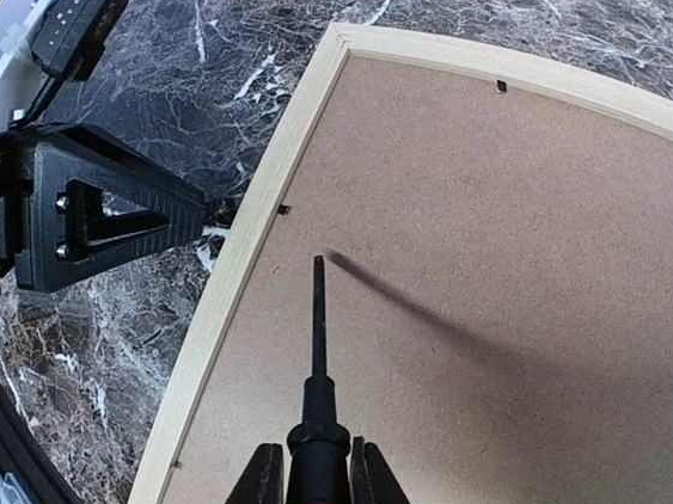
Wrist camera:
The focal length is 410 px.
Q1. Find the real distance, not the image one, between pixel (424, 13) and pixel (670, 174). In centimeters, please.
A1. Roughly 16.5 centimeters

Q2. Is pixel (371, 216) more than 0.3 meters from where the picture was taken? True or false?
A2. False

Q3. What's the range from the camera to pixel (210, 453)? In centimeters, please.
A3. Roughly 17.3 centimeters

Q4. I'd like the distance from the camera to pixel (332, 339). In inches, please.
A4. Roughly 6.7 inches

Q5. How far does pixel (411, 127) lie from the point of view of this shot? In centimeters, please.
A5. Roughly 18.2 centimeters

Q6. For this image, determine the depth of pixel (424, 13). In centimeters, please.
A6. Roughly 21.8 centimeters

